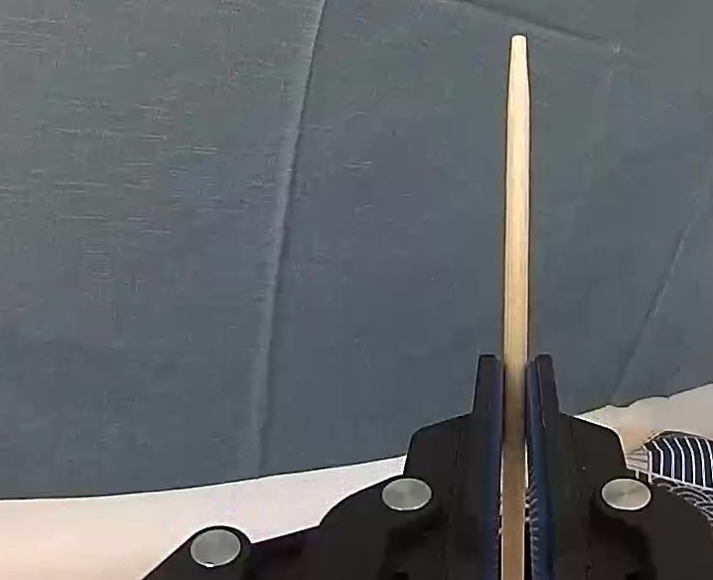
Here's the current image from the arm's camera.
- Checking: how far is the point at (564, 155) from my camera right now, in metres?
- The camera sees the point at (564, 155) at a depth of 0.377 metres.
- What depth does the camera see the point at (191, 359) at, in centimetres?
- Seen from the camera, the point at (191, 359) lies at a depth of 32.7 centimetres.
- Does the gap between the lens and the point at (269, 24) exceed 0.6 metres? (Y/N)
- N
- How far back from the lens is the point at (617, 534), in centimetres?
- The camera sees the point at (617, 534) at a depth of 7.3 centimetres.
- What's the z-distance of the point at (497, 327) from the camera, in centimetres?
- The camera sees the point at (497, 327) at a depth of 41.7 centimetres.
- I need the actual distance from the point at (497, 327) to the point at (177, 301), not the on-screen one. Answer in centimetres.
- The vector from the point at (497, 327) to the point at (177, 301) has a length of 22.0 centimetres.
